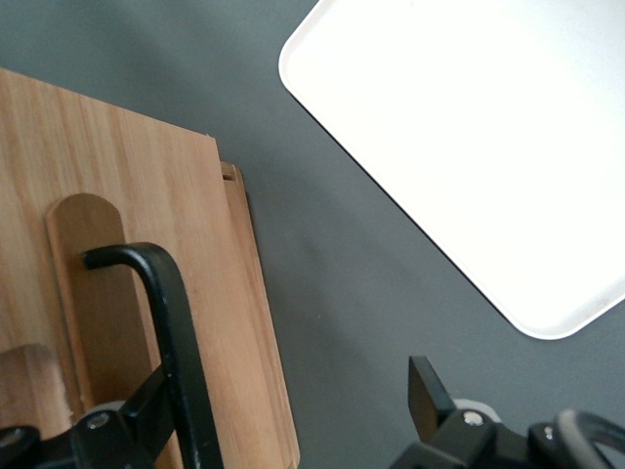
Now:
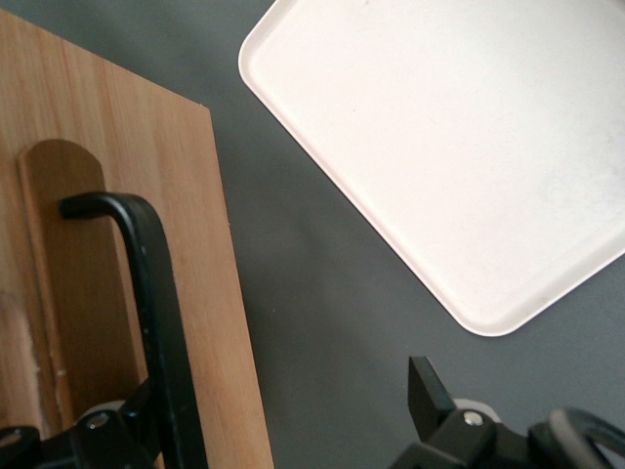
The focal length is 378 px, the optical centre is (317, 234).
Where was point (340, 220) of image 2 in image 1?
[388, 224]
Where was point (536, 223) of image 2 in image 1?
[594, 224]
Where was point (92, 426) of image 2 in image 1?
on the gripper
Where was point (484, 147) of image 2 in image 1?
[539, 148]
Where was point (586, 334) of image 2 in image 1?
out of view
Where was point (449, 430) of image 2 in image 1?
on the gripper
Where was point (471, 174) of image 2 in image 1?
[525, 176]
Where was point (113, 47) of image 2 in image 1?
[147, 54]
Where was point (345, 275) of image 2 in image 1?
[393, 279]
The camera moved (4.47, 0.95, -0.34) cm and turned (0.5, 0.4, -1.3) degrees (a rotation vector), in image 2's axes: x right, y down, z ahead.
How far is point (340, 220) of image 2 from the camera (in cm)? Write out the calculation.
Same point in image 1: (388, 224)
Lens distortion: small
With the camera's turn undone = (388, 224) rotated by (-0.5, -0.4, 1.3) degrees = (385, 229)
Disparity in x = 385 - 340 = 45 px
Pixels from centre = 385 - 317 = 68 px
Depth = (focal length × move right - pixels from centre × move ahead) / disparity = (378 × 4.47 - 68 × (-0.34)) / 45 = (1689.66 - (-23.12)) / 45 = 1712.78 / 45 = 38.1 cm
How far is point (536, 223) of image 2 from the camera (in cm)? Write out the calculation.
Same point in image 1: (594, 224)
Lens distortion: small
With the camera's turn undone = (594, 224) rotated by (-0.5, -0.4, 1.3) degrees = (590, 234)
Disparity in x = 590 - 536 = 54 px
Pixels from centre = 590 - 317 = 273 px
Depth = (focal length × move right - pixels from centre × move ahead) / disparity = (378 × 4.47 - 273 × (-0.34)) / 54 = (1689.66 - (-92.82)) / 54 = 1782.48 / 54 = 33.0 cm
